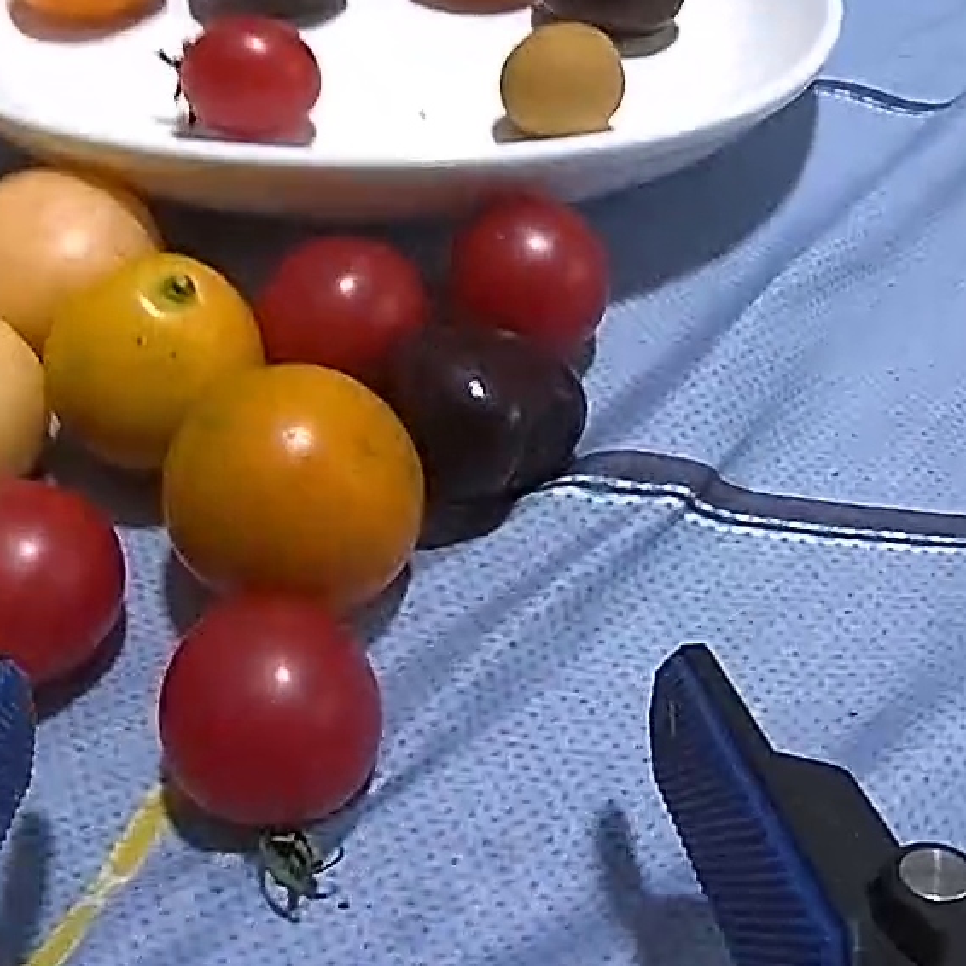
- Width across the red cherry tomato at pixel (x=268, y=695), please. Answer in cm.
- approx. 2.8cm
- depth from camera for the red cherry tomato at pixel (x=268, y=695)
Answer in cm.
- approx. 12.5cm
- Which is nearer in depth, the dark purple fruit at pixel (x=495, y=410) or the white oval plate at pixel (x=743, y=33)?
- the dark purple fruit
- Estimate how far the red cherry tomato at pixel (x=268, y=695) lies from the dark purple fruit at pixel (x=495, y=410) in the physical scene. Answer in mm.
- approx. 58mm
